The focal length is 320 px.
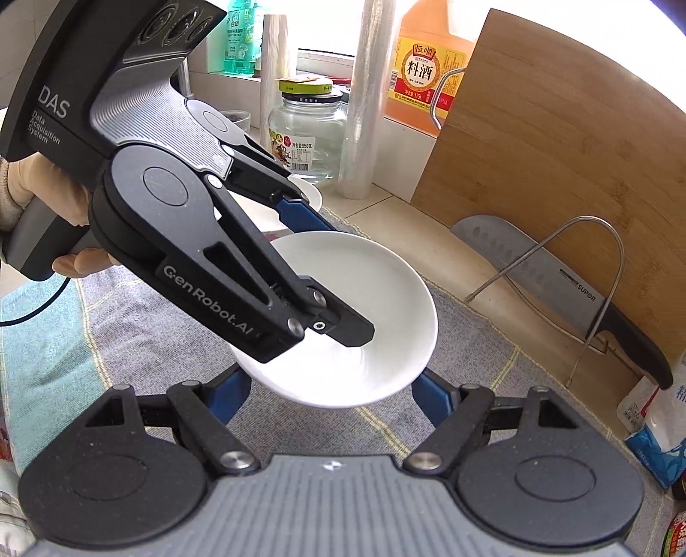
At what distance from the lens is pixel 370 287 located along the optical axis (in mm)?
171

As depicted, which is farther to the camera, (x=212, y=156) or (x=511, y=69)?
(x=511, y=69)

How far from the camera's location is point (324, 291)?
117 millimetres

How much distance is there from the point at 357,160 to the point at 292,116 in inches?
4.14

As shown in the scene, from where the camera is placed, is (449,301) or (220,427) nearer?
(220,427)

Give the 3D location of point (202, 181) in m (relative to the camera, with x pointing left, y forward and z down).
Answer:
(0.044, 0.100, -0.038)

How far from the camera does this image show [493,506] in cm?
4.1

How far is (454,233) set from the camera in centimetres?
30.7

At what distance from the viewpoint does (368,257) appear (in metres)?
0.17

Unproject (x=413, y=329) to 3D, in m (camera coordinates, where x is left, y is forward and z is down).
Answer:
(-0.039, 0.145, 0.017)

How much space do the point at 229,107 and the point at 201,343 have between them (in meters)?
0.65

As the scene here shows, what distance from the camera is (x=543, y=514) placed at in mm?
36

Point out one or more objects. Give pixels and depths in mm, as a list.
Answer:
- grey checked cloth [472,343]: 272 mm
- bowl [377,300]: 168 mm

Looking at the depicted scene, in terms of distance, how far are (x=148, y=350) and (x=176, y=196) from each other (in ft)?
0.67

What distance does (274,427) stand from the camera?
0.21m

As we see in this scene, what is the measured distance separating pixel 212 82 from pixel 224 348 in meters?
0.73

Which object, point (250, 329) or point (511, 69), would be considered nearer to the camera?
point (250, 329)

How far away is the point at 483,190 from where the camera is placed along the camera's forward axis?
0.910 feet
